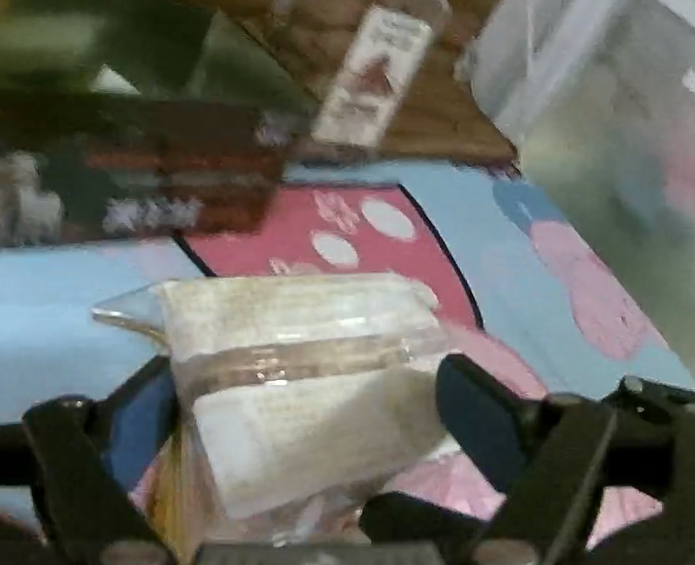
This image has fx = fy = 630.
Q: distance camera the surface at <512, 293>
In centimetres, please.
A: approximately 41.9 centimetres
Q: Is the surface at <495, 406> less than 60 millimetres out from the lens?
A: no
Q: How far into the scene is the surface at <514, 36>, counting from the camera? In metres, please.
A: approximately 0.643 metres
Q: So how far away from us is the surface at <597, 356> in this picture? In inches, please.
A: approximately 16.3 inches
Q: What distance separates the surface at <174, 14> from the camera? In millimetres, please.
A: approximately 322 millimetres
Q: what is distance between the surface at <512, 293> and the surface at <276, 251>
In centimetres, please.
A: approximately 17.4 centimetres
